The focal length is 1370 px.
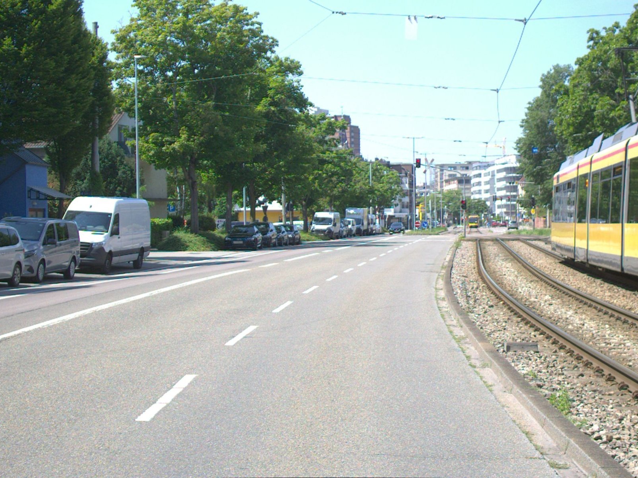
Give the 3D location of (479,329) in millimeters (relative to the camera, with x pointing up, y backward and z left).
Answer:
(-1181, -17911, -2109)

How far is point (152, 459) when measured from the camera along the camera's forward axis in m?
8.67

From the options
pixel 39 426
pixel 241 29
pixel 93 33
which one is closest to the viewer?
pixel 39 426

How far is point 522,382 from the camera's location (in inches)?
486

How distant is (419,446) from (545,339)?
866 centimetres

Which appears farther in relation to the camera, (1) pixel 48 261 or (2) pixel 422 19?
(1) pixel 48 261

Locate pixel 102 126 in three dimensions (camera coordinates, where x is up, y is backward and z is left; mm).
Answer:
(5050, -61486, 9751)

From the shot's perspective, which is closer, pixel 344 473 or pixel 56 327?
pixel 344 473

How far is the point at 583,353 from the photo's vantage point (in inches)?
601

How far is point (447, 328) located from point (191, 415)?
8.98m

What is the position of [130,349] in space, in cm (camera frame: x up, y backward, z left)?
(-127, -1580, 217)

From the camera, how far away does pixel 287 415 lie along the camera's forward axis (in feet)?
34.7

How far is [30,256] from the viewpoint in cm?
3740

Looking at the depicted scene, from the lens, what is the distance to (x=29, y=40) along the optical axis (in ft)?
174

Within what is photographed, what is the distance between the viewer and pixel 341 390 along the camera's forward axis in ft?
39.7

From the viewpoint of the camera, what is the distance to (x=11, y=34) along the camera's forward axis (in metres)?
49.1

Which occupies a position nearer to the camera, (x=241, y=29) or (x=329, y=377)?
(x=329, y=377)

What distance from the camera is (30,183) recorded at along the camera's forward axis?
185 ft

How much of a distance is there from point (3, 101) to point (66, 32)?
3.43 metres

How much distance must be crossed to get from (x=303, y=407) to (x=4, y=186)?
4715 cm

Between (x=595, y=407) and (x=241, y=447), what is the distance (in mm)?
3423

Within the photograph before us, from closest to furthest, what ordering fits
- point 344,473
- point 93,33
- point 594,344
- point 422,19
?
1. point 344,473
2. point 594,344
3. point 422,19
4. point 93,33

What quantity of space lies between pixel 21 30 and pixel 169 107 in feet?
93.4
